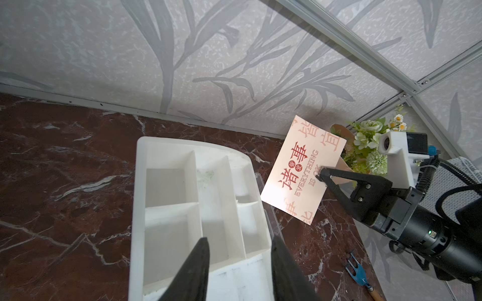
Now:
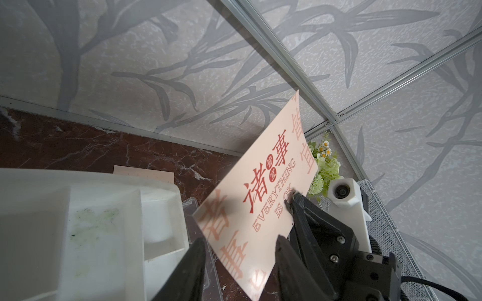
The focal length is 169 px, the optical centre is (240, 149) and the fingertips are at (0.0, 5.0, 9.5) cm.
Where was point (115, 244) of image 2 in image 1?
[214, 193]
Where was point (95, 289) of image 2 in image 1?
[208, 217]
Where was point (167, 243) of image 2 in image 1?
[245, 198]
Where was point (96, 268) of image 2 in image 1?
[207, 206]
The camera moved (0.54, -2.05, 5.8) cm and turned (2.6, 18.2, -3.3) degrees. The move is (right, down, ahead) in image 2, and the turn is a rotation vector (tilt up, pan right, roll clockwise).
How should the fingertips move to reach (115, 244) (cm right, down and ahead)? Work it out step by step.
Match in image 1: (214, 193)
Lens distortion: small
Without the rotation = (214, 193) rotated by (-2.6, -18.2, 3.3) degrees = (150, 203)
Shift in y = 203 - 244 = -41 px
Pixels from centre = 203 - 149 = 54 px
Depth = (focal length * move down - pixels from centre * move ahead) / shift = (169 * (-2.05) - 54 * 5.8) / (-41) = (-346.45 - 313.2) / (-41) = -659.65 / (-41) = 16.1 cm
Right of the camera: about -11.9 cm
Down from the camera: about 8.5 cm
From the fingertips = (right, down, depth) - fingertips = (-11.9, 8.5, 16.1) - (0.0, 5.0, 9.5) = (-11.9, 3.5, 6.6) cm
Between the fingers? no
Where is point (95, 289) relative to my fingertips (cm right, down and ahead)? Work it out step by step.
Match in image 1: (208, 217)
Lens distortion: small
Without the rotation = (208, 217) rotated by (-2.6, -18.2, 3.3) degrees = (140, 232)
Shift in y = 232 - 289 = -57 px
Pixels from centre = 232 - 149 = 83 px
Depth = (focal length * move down - pixels from centre * move ahead) / shift = (169 * (-2.05) - 83 * 5.8) / (-57) = (-346.45 - 481.4) / (-57) = -827.85 / (-57) = 14.5 cm
Right of the camera: about -12.4 cm
Down from the camera: about 11.3 cm
From the fingertips = (right, down, depth) - fingertips = (-12.4, 11.3, 14.5) - (0.0, 5.0, 9.5) = (-12.4, 6.3, 5.0) cm
Between the fingers? no
